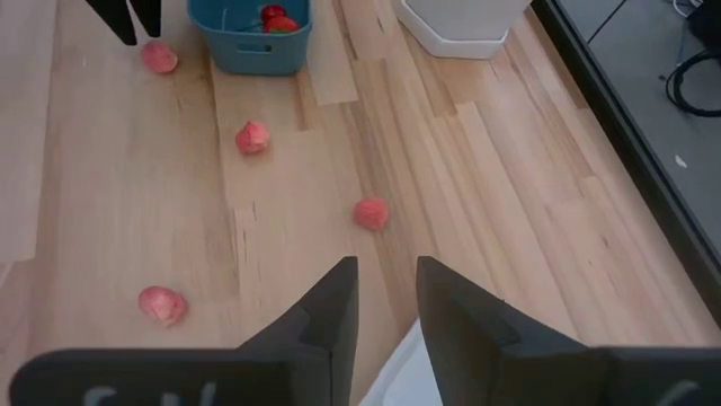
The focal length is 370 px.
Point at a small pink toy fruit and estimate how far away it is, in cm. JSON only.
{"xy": [161, 302], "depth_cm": 24.6}
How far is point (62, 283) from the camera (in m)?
0.261
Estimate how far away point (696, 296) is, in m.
0.322
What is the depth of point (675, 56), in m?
1.754
